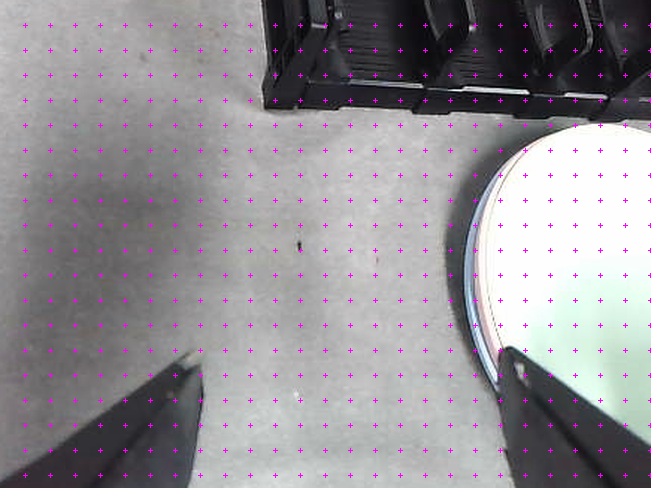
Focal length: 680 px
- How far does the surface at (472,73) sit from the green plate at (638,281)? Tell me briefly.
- Just about 6.3 inches.
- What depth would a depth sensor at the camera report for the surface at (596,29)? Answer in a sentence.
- The surface at (596,29) sits about 16.7 inches away.
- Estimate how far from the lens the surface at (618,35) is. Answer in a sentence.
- It's 17.3 inches away.
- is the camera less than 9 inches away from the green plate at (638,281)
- Nope.
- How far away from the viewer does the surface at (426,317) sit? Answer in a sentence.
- I'd estimate 14.0 inches.
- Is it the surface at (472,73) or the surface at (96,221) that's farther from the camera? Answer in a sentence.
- The surface at (472,73) is further.
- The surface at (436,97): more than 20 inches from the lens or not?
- Nope.
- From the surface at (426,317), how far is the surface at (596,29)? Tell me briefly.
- Roughly 8.9 inches.
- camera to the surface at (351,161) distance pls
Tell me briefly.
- Approximately 14.4 inches.
